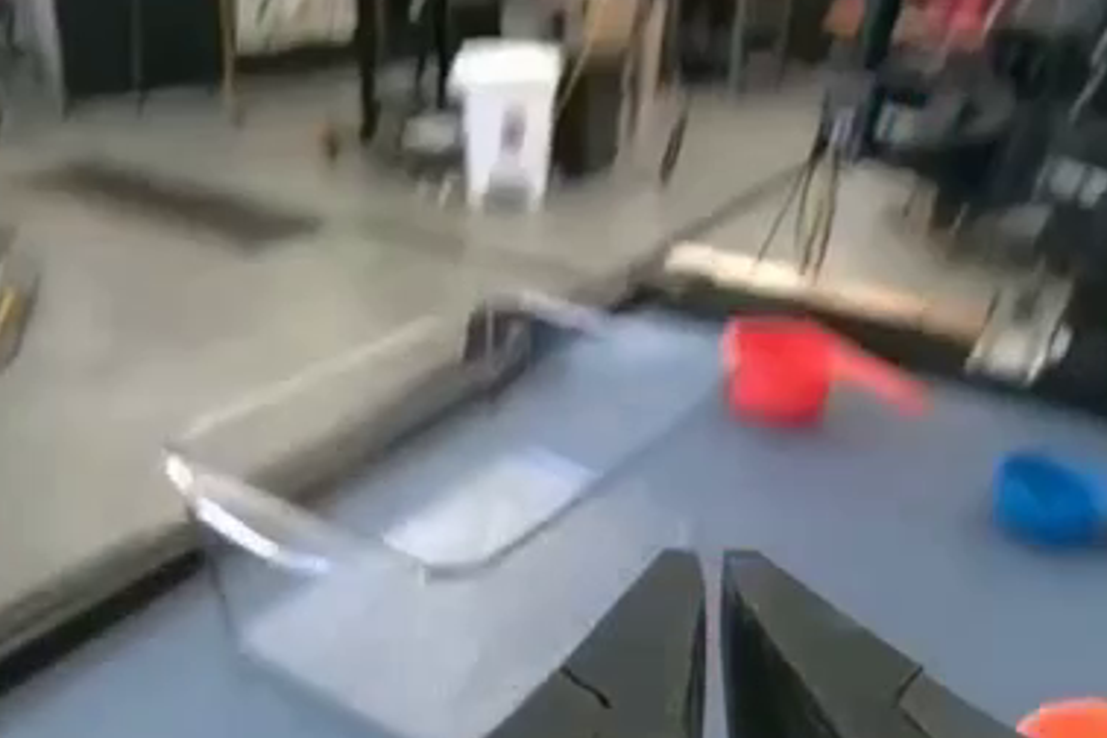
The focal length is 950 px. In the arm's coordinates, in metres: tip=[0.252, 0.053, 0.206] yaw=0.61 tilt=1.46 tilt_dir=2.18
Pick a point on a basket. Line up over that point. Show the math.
Basket: at (414, 522)
Going straight down, the gripper lands: below the picture
Offset right in the picture ≈ -0.111 m
Offset up in the picture ≈ 0.354 m
Picture right, in the arm's axes = (cos(yaw), sin(yaw)) = (cos(0.61), sin(0.61)) = (0.820, 0.573)
Picture up, in the arm's axes = (-sin(yaw), cos(yaw)) = (-0.573, 0.820)
Move = offset right × picture right + offset up × picture up = -0.111 × (0.820, 0.573) + 0.354 × (-0.573, 0.820) = (-0.294, 0.227) m
Target = tip + move = (0.252, 0.053) + (-0.294, 0.227) = (-0.042, 0.280) m
Distance to move = √((-0.294)² + 0.227²) = 0.371 m
Lined up already (within 0.02 m)? 0.371 ≥ 0.02, so no
